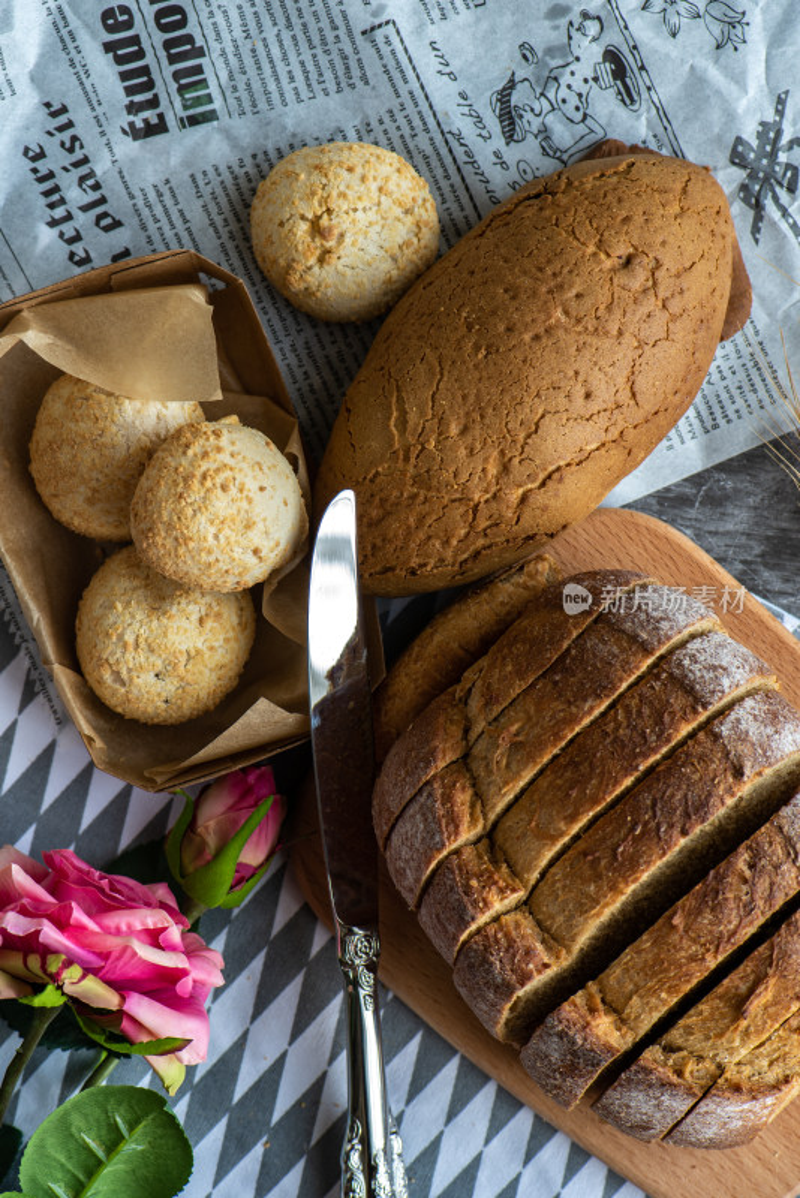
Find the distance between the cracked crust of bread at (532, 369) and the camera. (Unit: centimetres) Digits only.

40.9

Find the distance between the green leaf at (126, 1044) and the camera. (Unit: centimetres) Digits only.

39.7

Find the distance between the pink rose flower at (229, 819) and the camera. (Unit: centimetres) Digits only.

43.7

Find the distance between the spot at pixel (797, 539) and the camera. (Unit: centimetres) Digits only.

48.8

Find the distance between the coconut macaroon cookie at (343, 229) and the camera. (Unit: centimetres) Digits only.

42.3

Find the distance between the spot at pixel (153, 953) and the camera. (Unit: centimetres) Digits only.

39.4

